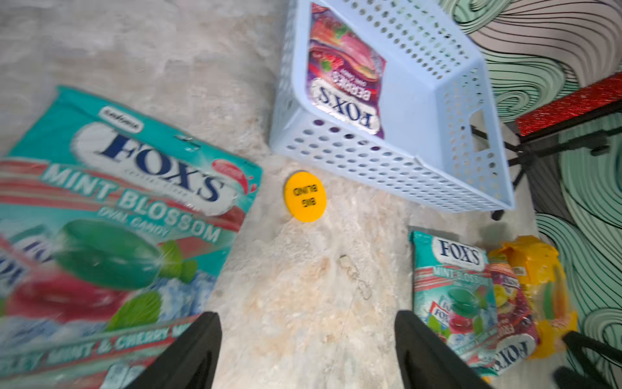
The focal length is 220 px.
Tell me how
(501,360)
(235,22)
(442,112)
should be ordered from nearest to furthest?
(235,22)
(501,360)
(442,112)

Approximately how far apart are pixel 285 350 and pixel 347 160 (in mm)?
168

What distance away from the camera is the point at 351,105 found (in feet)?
0.80

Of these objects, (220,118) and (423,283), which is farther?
(423,283)

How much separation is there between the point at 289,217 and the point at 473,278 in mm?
281

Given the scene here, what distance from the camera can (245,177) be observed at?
0.19 m

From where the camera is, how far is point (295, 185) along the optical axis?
0.725 feet

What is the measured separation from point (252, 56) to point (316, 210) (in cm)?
16.7

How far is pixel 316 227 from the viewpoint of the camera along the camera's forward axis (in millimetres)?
226

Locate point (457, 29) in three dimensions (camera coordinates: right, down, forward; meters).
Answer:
(0.235, -0.246, 0.338)

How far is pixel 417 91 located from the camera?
0.40 meters

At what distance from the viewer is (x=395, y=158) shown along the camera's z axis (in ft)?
0.66

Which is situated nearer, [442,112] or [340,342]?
[340,342]

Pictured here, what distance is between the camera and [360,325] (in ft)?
0.75

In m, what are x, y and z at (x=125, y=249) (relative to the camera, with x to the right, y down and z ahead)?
(-0.108, 0.029, 0.129)

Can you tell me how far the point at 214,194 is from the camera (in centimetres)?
16.5

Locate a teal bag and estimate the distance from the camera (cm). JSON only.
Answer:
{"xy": [118, 218], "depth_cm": 13.1}

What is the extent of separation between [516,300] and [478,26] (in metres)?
0.49
